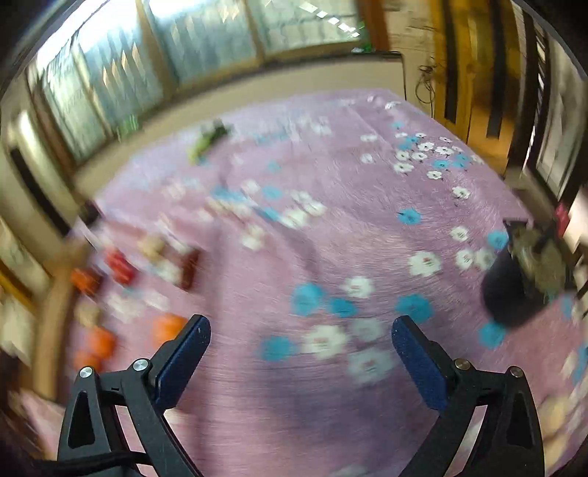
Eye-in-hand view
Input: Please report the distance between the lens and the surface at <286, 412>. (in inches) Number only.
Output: 4.8
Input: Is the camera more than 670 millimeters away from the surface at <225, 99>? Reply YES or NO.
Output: YES
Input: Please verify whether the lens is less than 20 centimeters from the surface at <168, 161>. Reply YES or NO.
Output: NO
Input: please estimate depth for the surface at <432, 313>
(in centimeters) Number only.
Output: 14.1
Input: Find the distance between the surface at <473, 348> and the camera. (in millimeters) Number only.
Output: 115
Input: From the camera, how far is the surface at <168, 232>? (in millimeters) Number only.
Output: 267
